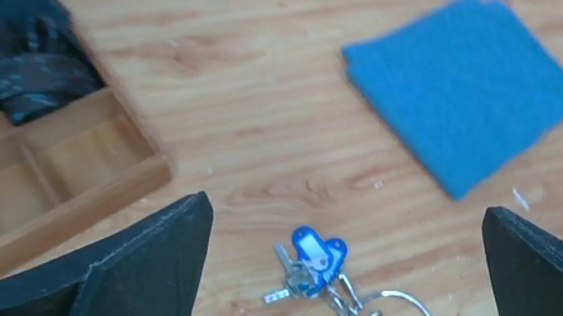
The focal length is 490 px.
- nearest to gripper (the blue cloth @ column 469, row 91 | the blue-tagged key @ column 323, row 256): blue-tagged key
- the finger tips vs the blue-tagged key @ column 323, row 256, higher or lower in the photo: higher
